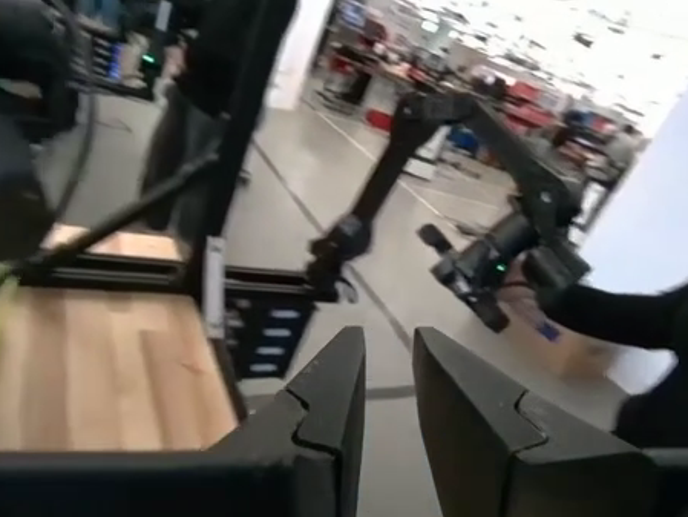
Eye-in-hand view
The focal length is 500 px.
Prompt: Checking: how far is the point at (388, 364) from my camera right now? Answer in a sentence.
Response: The distance between the lens and the point at (388, 364) is 8 ft.

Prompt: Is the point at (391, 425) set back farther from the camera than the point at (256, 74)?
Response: yes

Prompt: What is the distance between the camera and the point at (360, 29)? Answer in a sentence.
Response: In camera coordinates, the point at (360, 29) has a depth of 18 ft.

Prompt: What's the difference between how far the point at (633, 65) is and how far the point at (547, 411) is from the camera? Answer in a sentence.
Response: Along the viewing axis, the point at (633, 65) lies beyond the point at (547, 411) by 14 ft.

